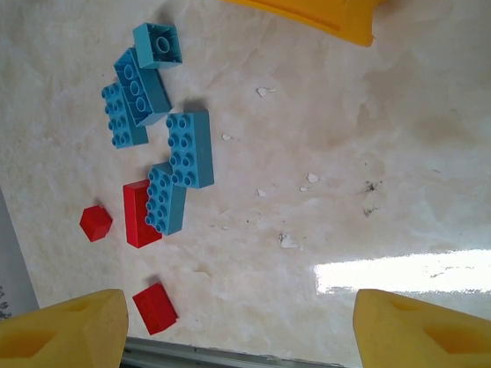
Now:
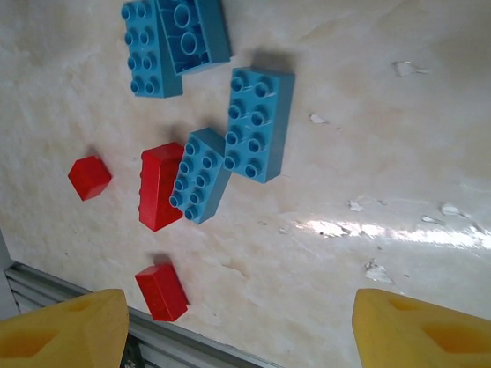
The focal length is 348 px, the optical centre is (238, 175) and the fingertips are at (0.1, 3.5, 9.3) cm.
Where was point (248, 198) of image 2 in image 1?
[199, 209]
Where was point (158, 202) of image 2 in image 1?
[137, 223]
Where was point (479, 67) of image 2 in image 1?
[297, 81]
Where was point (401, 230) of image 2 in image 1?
[291, 202]
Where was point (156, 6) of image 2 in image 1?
[120, 86]
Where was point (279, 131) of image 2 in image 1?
[202, 149]
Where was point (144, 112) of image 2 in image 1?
[127, 162]
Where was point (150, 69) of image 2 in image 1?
[122, 127]
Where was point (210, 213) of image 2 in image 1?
[175, 226]
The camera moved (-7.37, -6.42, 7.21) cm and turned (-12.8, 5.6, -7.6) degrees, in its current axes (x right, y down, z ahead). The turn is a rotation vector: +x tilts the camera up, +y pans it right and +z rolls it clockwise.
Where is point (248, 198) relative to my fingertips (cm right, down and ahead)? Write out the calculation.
In image 1: (199, 209)
Lens distortion: small
Without the rotation = (199, 209) rotated by (12.8, -5.6, 7.6) degrees = (165, 123)
Parallax in x = 165 − 248 = -83 px
Pixels from centre = 165 − 238 = -73 px
Depth = (focal length × move right − pixels from centre × move ahead) / parallax = (348 × (-7.37) − (-73) × 7.21) / (-83) = (-2564.76 − (-526.33)) / (-83) = -2038.43 / (-83) = 24.6 cm
Right of the camera = (x − centre x) × depth / focal length = (248 − 238) × 24.6 / 348 = 0.7 cm
Down from the camera = (y − centre y) × depth / focal length = (198 − 175) × 24.6 / 348 = 1.6 cm
Offset = (right, down, depth) − fingertips = (0.7, 1.6, 24.6) − (0.1, 3.5, 9.3) = (0.6, -1.9, 15.3) cm
Would closing now pinch that exact spot? no
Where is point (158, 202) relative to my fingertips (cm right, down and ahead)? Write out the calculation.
In image 1: (137, 223)
Lens distortion: small
Without the rotation = (137, 223) rotated by (12.8, -5.6, 7.6) degrees = (99, 129)
Parallax in y = 129 − 202 = -73 px
Pixels from centre = 129 − 175 = -46 px
Depth = (focal length × move down − pixels from centre × move ahead) / parallax = (348 × (-6.42) − (-46) × 7.21) / (-73) = (-2234.16 − (-331.66)) / (-73) = -1902.5 / (-73) = 26.1 cm
Right of the camera = (x − centre x) × depth / focal length = (158 − 238) × 26.1 / 348 = -6.0 cm
Down from the camera = (y − centre y) × depth / focal length = (202 − 175) × 26.1 / 348 = 2.0 cm
Offset = (right, down, depth) − fingertips = (-6.0, 2.0, 26.1) − (0.1, 3.5, 9.3) = (-6.1, -1.5, 16.8) cm
Would closing now pinch that exact spot? no
